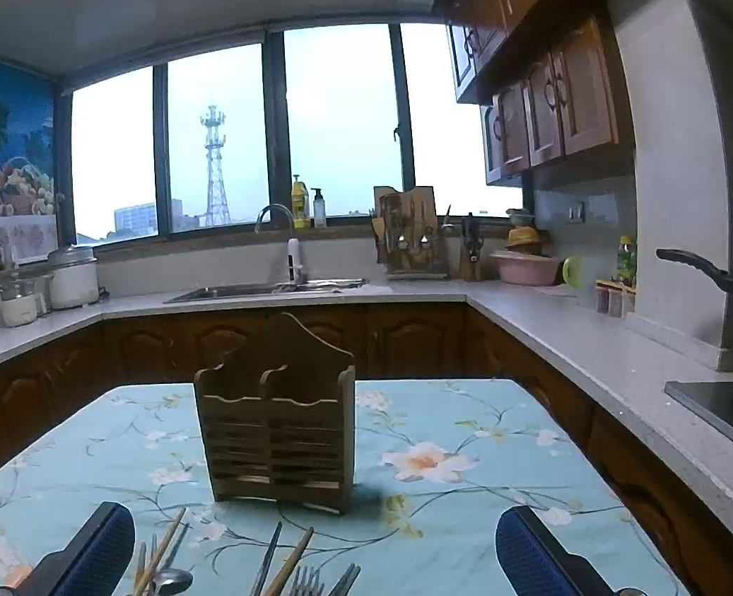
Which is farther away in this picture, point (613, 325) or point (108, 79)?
Point (108, 79)

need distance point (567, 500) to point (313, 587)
25.8 cm

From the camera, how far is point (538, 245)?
180.4 cm

